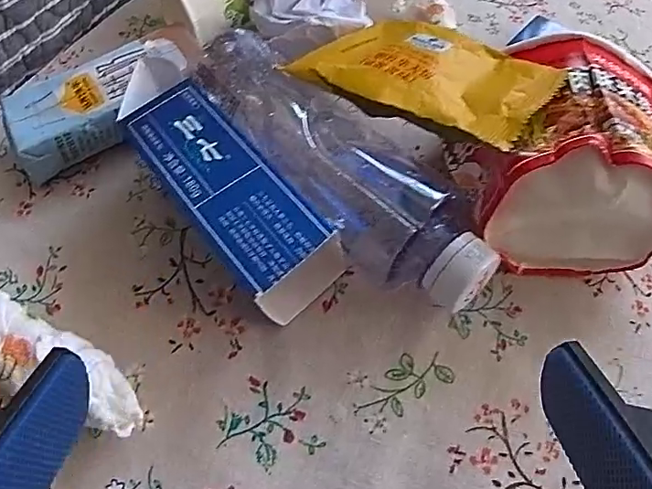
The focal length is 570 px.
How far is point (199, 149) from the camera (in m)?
0.225
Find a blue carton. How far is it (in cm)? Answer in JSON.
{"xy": [252, 217], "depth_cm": 20.7}
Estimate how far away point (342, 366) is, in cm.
22.6
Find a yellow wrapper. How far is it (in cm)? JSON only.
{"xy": [425, 72], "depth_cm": 24.0}
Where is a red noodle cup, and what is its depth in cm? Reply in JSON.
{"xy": [582, 196], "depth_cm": 21.1}
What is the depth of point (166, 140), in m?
0.229
